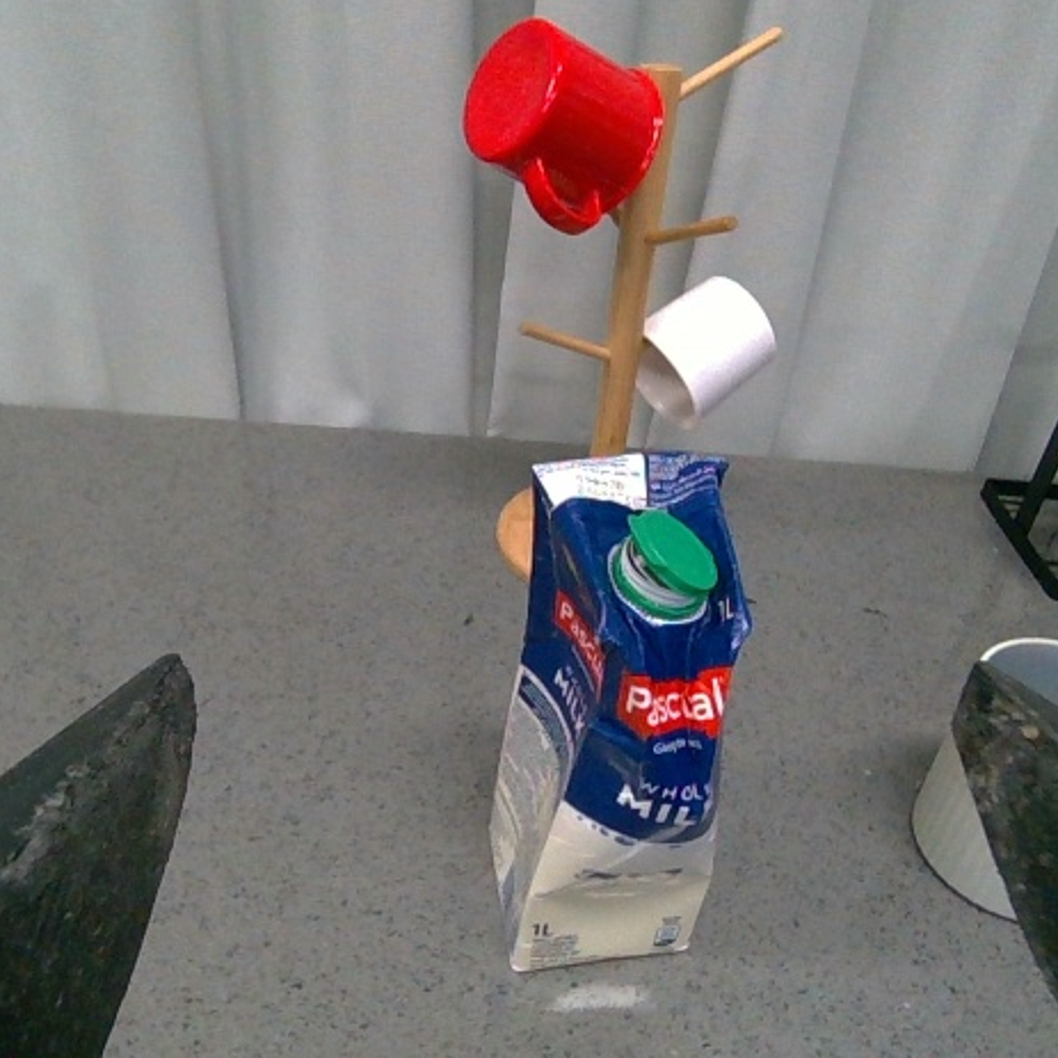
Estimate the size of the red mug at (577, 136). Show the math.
True size ≈ 9.2 cm
Opposite edges: (475, 75), (644, 176)
Size in the image = √((644 − 475)² + (176 − 75)²) = 197 px
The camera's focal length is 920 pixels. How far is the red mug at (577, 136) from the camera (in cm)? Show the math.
Depth = focal length × true size ÷ size in the image = 920 × 9.2 ÷ 197 = 43.0 cm
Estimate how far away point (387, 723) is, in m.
0.465
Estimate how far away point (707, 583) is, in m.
0.264
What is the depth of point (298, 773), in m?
0.436
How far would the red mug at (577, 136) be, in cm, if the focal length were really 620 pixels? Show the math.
Depth = focal length × true size ÷ size in the image = 620 × 9.2 ÷ 197 = 29.0 cm
